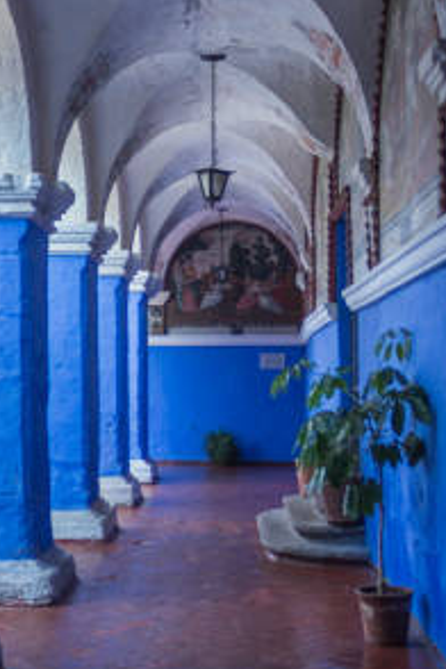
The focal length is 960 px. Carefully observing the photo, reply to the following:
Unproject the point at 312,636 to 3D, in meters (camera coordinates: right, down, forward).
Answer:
(0.54, 1.82, 5.69)

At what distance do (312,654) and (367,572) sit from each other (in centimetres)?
240

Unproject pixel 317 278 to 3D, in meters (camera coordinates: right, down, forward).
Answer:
(1.30, -0.75, 13.29)

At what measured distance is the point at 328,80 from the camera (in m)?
9.90

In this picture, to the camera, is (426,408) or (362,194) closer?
(426,408)

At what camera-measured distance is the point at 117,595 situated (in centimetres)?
693

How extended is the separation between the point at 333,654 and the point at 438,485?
3.66ft

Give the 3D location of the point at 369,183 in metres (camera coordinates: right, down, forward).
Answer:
(1.15, -1.18, 7.66)

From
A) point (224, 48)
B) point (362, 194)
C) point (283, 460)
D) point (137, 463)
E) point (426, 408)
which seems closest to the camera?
point (426, 408)

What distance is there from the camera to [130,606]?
6.57 m

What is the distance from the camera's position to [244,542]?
933 centimetres

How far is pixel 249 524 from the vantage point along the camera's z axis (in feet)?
35.0

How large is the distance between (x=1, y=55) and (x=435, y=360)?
381 cm

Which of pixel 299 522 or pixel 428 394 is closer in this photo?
pixel 428 394

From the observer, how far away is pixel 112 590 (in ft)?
23.2

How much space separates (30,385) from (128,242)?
7190mm

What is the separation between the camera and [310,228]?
1348 centimetres

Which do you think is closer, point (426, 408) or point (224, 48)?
point (426, 408)

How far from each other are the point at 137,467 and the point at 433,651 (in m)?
10.6

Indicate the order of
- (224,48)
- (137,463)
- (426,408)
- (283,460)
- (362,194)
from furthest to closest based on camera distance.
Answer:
(283,460) → (137,463) → (224,48) → (362,194) → (426,408)

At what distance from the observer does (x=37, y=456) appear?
684cm

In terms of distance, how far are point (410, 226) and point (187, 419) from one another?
14292 mm

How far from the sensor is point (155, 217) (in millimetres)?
17083
